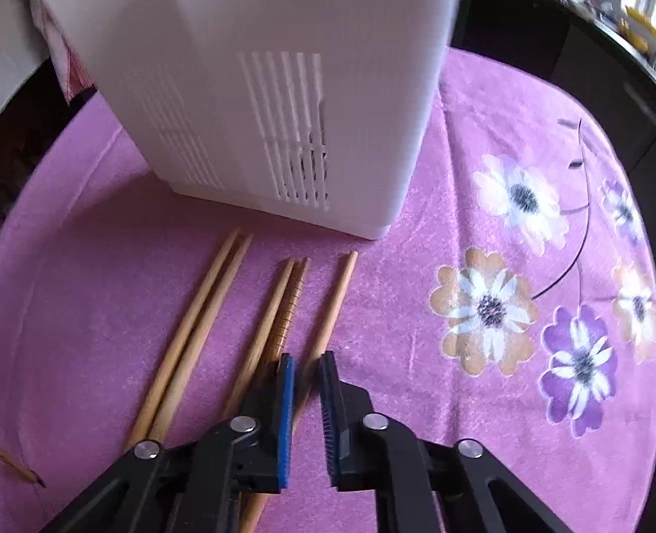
1. Which is closer: the holder at 254,84, the surface at 533,365?
The holder at 254,84.
2. Estimate depth: the surface at 176,155.
Roughly 0.13 m.
3. Pick the farther one: the surface at 472,461 or the surface at 366,528.
The surface at 366,528.
4. How far is the surface at 533,365 to the holder at 254,84?
Roughly 0.17 m.
5. please estimate depth for the surface at 203,120
Roughly 0.10 m.
6. Give an estimate of the distance between the surface at 176,155 and the surface at 292,262.
Roughly 0.08 m.
7. Let me know the depth of the surface at 292,262.
Roughly 0.15 m.
8. What depth would a depth sensor at the camera report for the surface at 484,196?
Roughly 0.17 m.
